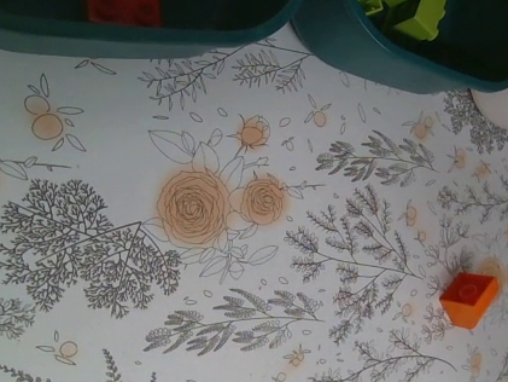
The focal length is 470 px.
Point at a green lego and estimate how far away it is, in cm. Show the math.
Location: (416, 18)
Opposite edges: (410, 0), (437, 32)
Size in the image = sqrt((437 - 410)^2 + (32 - 0)^2) = 42 px
Physical size ≈ 2.7 cm
Depth = focal length * physical size / size in the image = 470 * 2.7 / 42 = 30.2 cm
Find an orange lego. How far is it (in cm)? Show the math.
Location: (472, 293)
Opposite edges: (451, 321), (483, 275)
Size in the image = sqrt((483 - 451)^2 + (321 - 275)^2) = 56 px
Physical size ≈ 4.2 cm
Depth = focal length * physical size / size in the image = 470 * 4.2 / 56 = 35.2 cm
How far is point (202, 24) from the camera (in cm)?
24.3
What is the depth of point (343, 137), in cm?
30.2
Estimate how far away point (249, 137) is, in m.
0.27
